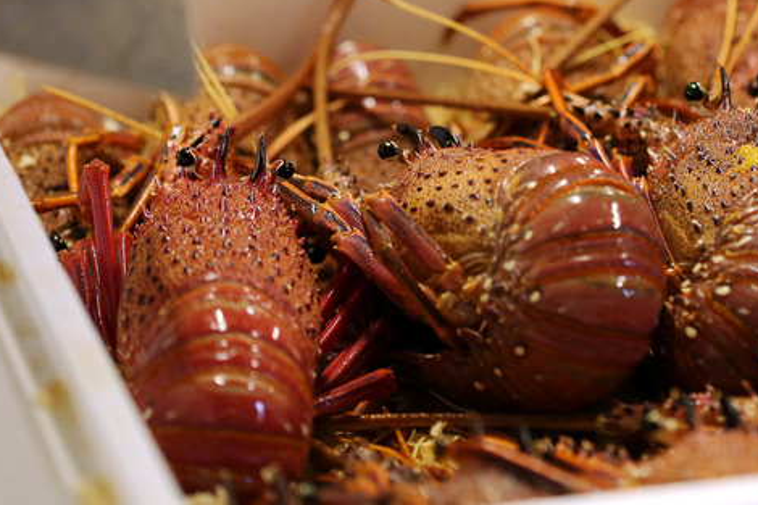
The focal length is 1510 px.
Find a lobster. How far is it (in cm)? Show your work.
Pixel: (508, 270)
Edge pixels: (295, 179), (653, 331)
Size in the image = sqrt((653 - 295)^2 + (331 - 179)^2) = 389 px
Actual size: about 14.4 cm
Depth = focal length * actual size / size in the image = 1510 * 14.4 / 389 = 55.9 cm
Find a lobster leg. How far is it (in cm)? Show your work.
Pixel: (394, 246)
Edge pixels: (295, 178), (458, 341)
Size in the image = sqrt((458 - 295)^2 + (341 - 178)^2) = 231 px
Actual size: about 8.8 cm
Depth = focal length * actual size / size in the image = 1510 * 8.8 / 231 = 57.5 cm
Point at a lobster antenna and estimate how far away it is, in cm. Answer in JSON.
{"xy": [336, 12], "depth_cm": 81.0}
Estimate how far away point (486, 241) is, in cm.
56.8
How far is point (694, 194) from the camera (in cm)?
59.6
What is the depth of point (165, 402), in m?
0.52
